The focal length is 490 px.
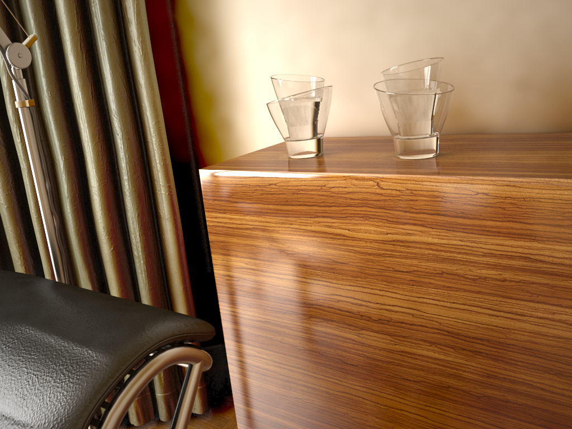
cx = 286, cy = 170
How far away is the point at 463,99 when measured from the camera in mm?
1199

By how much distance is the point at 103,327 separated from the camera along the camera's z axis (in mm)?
641

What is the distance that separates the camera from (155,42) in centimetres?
167

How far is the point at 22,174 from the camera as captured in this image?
4.84 feet

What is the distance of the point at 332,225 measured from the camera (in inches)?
37.9

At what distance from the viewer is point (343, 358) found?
3.36 feet

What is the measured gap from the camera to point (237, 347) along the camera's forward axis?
1.20 meters

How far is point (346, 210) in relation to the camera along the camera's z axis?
0.94 metres

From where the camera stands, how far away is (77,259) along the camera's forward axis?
4.97ft

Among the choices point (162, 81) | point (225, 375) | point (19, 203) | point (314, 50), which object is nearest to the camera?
point (314, 50)

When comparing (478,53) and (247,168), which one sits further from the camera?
(478,53)

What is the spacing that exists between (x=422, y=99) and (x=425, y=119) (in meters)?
0.04

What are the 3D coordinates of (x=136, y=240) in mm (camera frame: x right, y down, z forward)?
(-462, 217, 1524)

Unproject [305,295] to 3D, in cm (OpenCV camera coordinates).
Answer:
(4, 26, 104)

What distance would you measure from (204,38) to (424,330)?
3.71 feet

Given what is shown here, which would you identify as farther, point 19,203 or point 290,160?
point 19,203

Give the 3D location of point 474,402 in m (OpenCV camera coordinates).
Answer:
(0.34, 0.41, 0.88)

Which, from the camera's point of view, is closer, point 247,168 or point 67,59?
point 247,168

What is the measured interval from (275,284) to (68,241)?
808mm

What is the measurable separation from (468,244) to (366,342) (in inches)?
12.1

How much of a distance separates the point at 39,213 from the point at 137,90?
0.47m

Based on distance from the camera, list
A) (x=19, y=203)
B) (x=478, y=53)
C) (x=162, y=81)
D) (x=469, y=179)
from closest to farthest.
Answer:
1. (x=469, y=179)
2. (x=478, y=53)
3. (x=19, y=203)
4. (x=162, y=81)

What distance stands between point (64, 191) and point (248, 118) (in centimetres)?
60
